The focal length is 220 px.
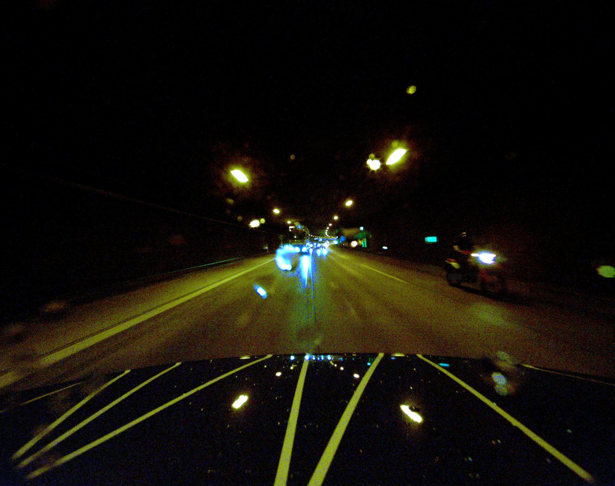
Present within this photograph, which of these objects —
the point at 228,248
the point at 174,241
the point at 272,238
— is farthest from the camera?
the point at 272,238

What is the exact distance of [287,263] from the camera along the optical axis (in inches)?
696

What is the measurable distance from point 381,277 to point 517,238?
5633mm

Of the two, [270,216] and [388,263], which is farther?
[270,216]

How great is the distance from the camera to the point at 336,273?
11823mm

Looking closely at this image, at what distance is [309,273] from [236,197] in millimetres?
7162

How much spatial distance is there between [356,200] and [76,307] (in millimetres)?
16719

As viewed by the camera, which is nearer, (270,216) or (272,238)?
(270,216)

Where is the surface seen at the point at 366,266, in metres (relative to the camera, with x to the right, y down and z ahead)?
(3.87, 1.42, 14.37)

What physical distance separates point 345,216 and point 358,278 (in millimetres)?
20679

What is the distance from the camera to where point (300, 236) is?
1256 inches

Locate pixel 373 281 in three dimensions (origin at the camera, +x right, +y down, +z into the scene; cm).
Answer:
(277, 152, 916)

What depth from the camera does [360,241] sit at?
126 ft

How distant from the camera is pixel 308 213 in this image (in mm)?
24828

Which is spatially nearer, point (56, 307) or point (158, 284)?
point (56, 307)

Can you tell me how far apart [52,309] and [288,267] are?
10581 mm

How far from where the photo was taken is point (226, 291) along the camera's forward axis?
304 inches

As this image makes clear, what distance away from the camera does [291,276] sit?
10.9 m

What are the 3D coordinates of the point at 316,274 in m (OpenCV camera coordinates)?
(0.41, 1.52, 11.10)

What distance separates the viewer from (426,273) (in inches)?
329

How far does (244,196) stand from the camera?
14326 mm

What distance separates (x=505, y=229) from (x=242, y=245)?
70.9ft

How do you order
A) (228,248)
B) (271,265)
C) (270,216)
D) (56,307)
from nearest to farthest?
1. (56,307)
2. (271,265)
3. (228,248)
4. (270,216)
